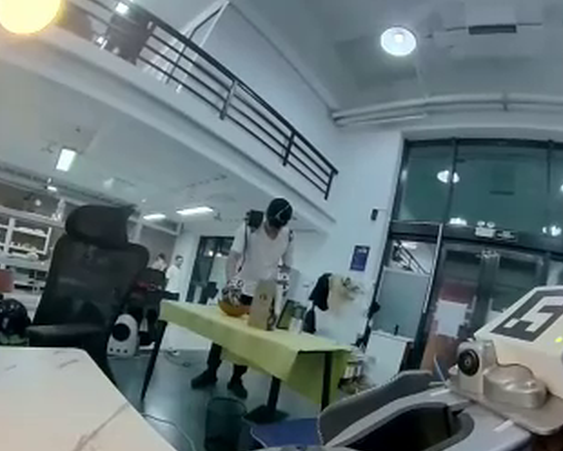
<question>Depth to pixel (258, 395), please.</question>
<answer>2.09 meters</answer>
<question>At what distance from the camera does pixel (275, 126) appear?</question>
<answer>4.43 meters</answer>
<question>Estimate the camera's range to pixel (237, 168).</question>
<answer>3.64 meters</answer>
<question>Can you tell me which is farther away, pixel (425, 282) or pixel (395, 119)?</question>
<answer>pixel (395, 119)</answer>
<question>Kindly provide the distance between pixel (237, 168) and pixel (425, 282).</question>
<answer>3.31 meters</answer>
